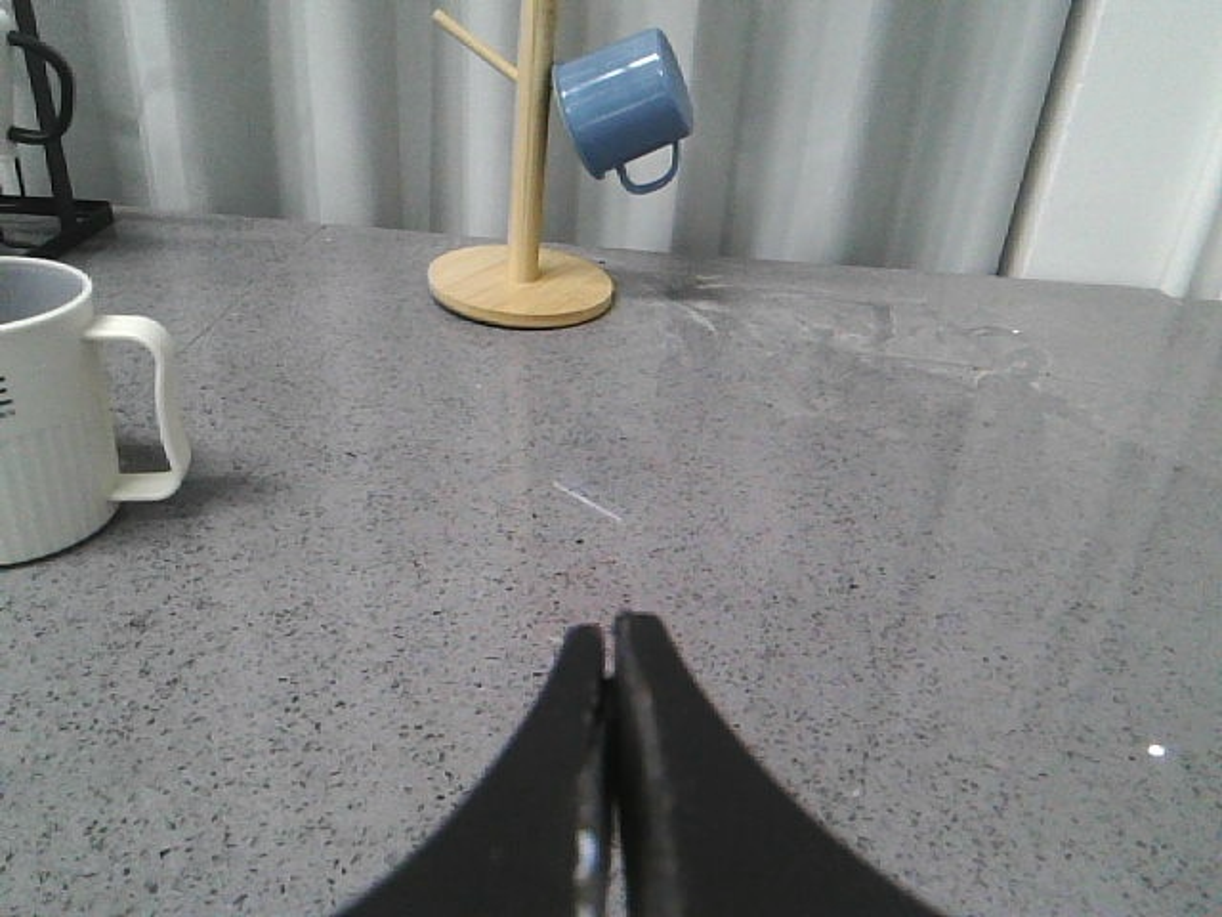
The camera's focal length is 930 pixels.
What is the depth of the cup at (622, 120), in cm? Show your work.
Actual size ≈ 7.6 cm
Edge pixels: (572, 140), (688, 95)
Apparent size = √((688 - 572)² + (140 - 95)²) = 124 px
Distance from the camera = focal length × actual size / apparent size = 930 × 7.6 / 124 = 57.0 cm
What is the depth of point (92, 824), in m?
0.254
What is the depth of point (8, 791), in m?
0.261
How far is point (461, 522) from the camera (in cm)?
39.1
